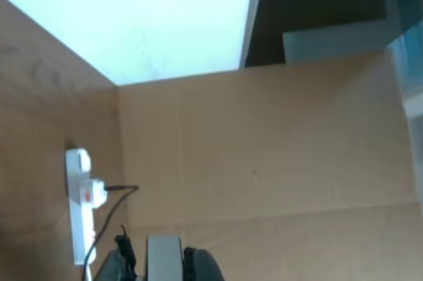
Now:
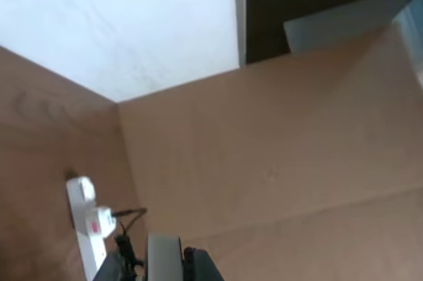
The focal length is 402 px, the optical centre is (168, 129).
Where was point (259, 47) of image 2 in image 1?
[257, 53]
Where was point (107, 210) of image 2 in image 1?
[101, 182]
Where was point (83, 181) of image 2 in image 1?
[81, 153]
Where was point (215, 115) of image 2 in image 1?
[209, 110]
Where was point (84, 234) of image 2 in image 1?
[76, 202]
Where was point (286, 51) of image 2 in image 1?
[282, 61]
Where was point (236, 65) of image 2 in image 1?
[235, 66]
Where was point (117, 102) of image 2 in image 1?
[118, 85]
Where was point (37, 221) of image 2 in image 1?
[38, 182]
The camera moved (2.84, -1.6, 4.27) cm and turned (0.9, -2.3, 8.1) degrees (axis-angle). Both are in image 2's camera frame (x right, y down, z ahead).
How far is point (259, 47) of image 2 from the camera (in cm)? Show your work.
In image 1: (257, 53)
Lens distortion: small
With the camera's turn undone = (257, 53) rotated by (-0.9, 2.3, -8.1) degrees = (262, 46)
Parallax in x = 262 - 259 = 3 px, too small to triangulate
Estimated depth ≈ 109.6 cm
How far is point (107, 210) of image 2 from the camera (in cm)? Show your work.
In image 1: (101, 182)
Lens distortion: small
With the camera's turn undone = (101, 182) rotated by (-0.9, 2.3, -8.1) degrees = (126, 196)
Parallax in x = 126 - 107 = 19 px
Pixels from centre = 126 - 168 = -42 px
Depth = (focal length * move right - pixels from centre * move ahead) / parallax = (402 * 2.84 - (-42) * 4.27) / 19 = (1141.68 - (-179.34)) / 19 = 1321.02 / 19 = 69.5 cm
